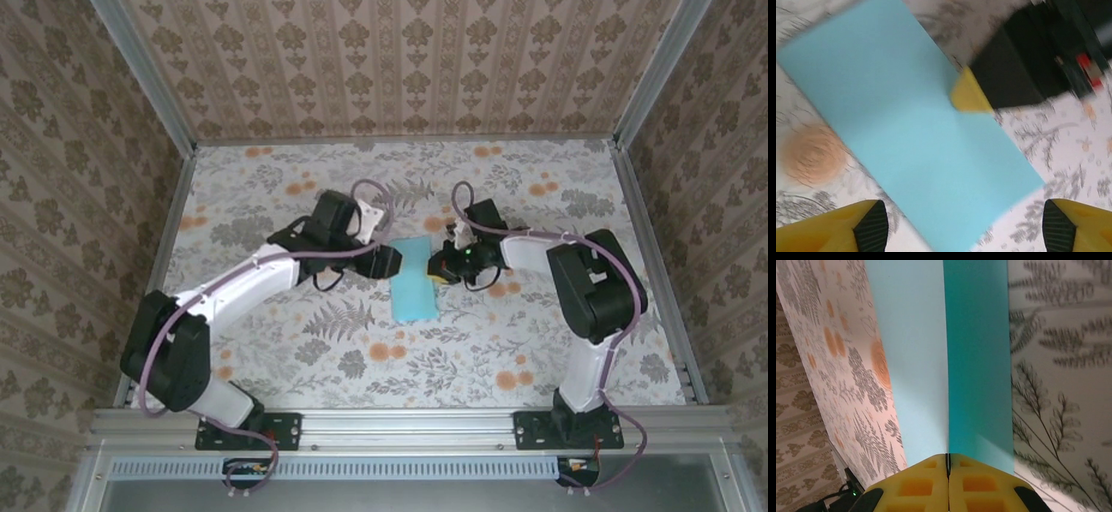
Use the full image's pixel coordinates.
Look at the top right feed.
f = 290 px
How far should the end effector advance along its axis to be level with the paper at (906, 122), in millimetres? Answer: 127 mm in the pointing direction.
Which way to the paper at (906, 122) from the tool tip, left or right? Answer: Left!
